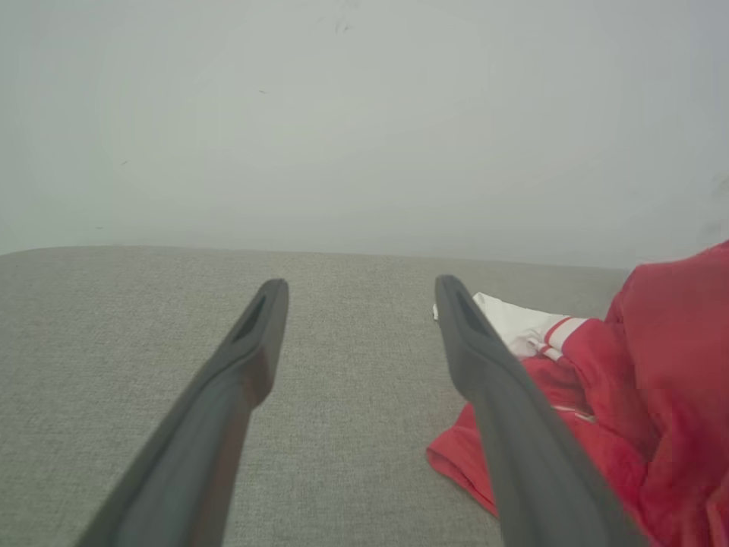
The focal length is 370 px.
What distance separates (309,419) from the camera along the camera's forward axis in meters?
0.240

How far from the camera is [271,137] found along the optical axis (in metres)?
0.553

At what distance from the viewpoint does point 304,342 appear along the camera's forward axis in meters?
0.301

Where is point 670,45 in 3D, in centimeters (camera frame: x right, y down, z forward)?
(47.0, -34.9, 52.2)

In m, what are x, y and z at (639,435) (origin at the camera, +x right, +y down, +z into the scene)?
(0.153, 0.091, 0.200)

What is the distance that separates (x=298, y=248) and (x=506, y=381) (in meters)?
0.594

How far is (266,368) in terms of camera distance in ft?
0.275

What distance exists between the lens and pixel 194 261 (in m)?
0.416

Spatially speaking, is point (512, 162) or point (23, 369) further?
point (512, 162)

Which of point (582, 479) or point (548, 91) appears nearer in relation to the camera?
point (582, 479)

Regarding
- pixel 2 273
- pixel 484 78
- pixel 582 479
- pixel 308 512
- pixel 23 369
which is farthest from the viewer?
pixel 484 78

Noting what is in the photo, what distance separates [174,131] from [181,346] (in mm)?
393

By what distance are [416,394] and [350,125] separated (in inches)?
16.68

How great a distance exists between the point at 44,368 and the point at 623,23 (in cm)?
78.0

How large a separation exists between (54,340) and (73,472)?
12.7 centimetres

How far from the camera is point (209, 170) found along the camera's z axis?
0.574 m

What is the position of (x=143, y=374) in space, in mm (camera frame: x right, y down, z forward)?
(-152, 70, 261)

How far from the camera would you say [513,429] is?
63 mm

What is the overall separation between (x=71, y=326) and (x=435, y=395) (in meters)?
0.290

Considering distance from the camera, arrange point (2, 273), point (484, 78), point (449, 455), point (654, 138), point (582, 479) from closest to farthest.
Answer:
point (582, 479)
point (449, 455)
point (2, 273)
point (484, 78)
point (654, 138)

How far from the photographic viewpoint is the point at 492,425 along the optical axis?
68 millimetres

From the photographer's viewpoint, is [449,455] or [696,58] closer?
[449,455]

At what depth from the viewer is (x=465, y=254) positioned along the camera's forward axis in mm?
670
